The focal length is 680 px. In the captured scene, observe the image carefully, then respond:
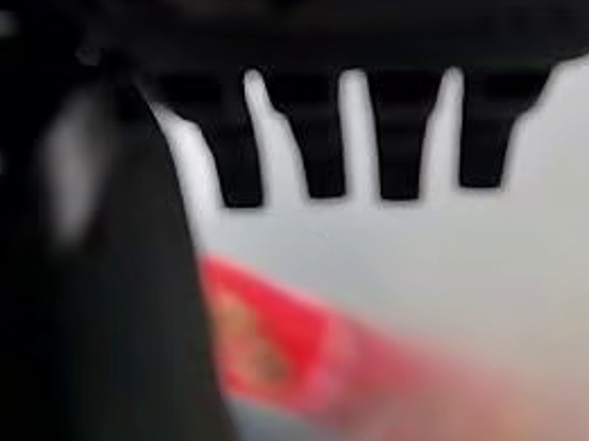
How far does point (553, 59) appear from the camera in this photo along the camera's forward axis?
0.231ft

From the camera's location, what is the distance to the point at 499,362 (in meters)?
0.14

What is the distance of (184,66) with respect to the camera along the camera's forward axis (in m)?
0.07

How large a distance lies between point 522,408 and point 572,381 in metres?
0.02

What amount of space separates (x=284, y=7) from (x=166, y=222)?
2.6 centimetres

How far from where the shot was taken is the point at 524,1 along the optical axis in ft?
0.20

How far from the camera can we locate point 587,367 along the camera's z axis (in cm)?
11.3

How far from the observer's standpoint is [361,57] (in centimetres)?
7.1

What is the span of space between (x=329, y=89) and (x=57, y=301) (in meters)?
0.04

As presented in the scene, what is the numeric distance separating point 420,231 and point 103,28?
148 mm

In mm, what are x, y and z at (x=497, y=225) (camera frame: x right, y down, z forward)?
(48, 1, 158)

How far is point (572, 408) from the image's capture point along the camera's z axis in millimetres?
114

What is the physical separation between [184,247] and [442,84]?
0.120 ft

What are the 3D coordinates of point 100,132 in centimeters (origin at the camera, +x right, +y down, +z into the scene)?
(-1.7, -0.8, 6.5)

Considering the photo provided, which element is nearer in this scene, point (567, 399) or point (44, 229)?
point (44, 229)

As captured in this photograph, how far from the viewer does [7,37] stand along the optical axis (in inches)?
2.41

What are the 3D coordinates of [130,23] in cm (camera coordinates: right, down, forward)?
(-1.5, -1.8, 6.4)

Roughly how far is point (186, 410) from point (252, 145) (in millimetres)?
46

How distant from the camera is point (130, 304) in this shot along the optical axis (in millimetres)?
69
